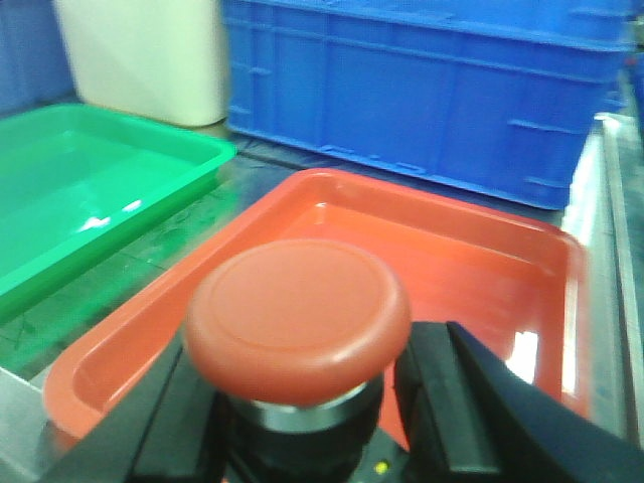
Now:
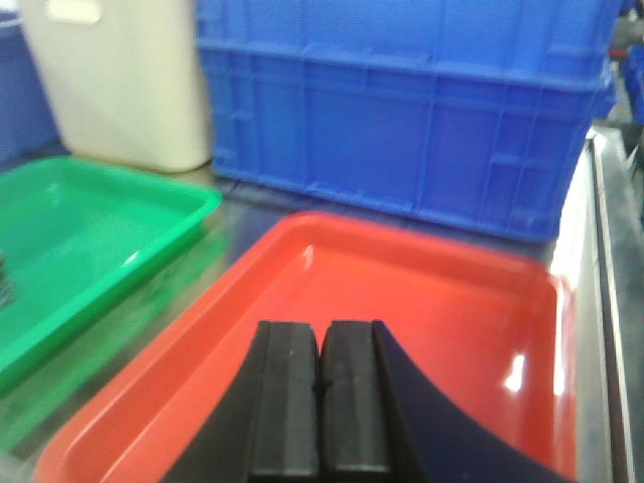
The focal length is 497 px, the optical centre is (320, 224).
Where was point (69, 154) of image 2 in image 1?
[84, 103]
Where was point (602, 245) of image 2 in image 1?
[612, 215]
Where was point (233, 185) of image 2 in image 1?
[247, 143]
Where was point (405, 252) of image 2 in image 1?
[418, 208]
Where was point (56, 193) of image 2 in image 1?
[70, 139]
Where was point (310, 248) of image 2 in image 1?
[322, 204]
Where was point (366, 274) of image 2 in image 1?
[378, 229]
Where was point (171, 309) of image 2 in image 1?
[184, 248]
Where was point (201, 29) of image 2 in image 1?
out of view
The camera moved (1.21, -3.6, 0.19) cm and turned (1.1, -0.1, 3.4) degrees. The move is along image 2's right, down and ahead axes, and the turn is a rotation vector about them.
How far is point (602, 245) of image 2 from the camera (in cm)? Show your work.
In image 1: (612, 215)
Lens distortion: small
Without the rotation = (612, 215) rotated by (-1.1, 0.1, -3.4) degrees = (612, 207)
Disparity in y = 207 − 245 = -38 px
Pixels from centre = 207 − 224 = -17 px
Depth = (focal length × move down − pixels from centre × move ahead) / disparity = (497 × (-3.6) − (-17) × 0.19) / (-38) = (-1789.2 − (-3.23)) / (-38) = -1785.97 / (-38) = 47.0 cm
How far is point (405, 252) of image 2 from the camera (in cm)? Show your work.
In image 1: (418, 208)
Lens distortion: small
Without the rotation = (418, 208) rotated by (-1.1, 0.1, -3.4) degrees = (418, 212)
Disparity in y = 212 − 252 = -40 px
Pixels from centre = 212 − 224 = -12 px
Depth = (focal length × move down − pixels from centre × move ahead) / disparity = (497 × (-3.6) − (-12) × 0.19) / (-40) = (-1789.2 − (-2.28)) / (-40) = -1786.92 / (-40) = 44.7 cm
